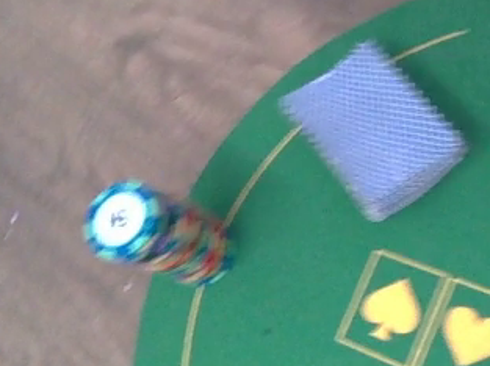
The blue-and-white diamond-backed card at pixel 378,132 is roughly 8.9 centimetres across.
